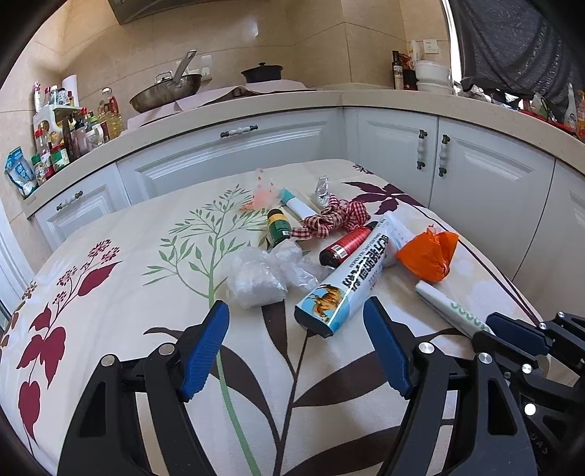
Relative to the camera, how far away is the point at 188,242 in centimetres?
24.9

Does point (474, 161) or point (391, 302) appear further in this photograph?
point (474, 161)

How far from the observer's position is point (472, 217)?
0.46 m

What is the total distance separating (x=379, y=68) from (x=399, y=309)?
1105 millimetres

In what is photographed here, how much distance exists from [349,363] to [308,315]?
0.132 ft

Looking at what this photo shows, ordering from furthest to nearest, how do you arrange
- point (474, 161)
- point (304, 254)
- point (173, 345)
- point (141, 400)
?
point (474, 161) → point (304, 254) → point (141, 400) → point (173, 345)

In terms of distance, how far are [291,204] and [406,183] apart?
0.53 metres

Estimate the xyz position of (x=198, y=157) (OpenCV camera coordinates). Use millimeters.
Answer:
(-290, -265, 591)

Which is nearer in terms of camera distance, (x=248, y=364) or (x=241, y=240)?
(x=248, y=364)

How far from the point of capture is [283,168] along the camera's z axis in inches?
17.65

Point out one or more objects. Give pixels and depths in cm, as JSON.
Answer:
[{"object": "worktop", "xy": [121, 293], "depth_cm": 18.4}]

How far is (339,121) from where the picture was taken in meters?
0.75

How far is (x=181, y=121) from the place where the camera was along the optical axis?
0.50 meters

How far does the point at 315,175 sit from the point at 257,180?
0.11 m

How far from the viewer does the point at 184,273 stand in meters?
0.20

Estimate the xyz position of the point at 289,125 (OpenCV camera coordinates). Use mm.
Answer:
(-21, -401, 673)

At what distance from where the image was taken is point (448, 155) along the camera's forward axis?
0.46 metres

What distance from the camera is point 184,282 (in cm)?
19.2
